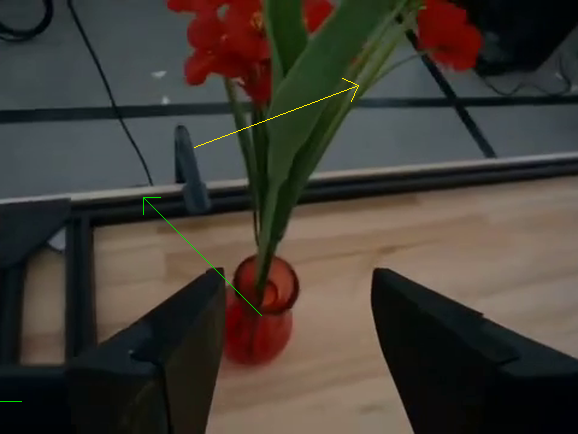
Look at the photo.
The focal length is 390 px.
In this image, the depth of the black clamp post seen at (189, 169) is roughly 36.7cm.
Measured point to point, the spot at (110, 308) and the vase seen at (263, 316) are 14.2cm apart.
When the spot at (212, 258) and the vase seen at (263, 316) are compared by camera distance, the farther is the spot at (212, 258).
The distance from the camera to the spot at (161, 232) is 36.5cm.
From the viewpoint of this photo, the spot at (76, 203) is 34.2cm away.
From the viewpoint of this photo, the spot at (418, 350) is 8.1cm away.
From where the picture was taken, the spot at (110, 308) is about 31.7cm away.
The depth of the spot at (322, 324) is 35.3cm.
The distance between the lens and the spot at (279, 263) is 25.6cm.
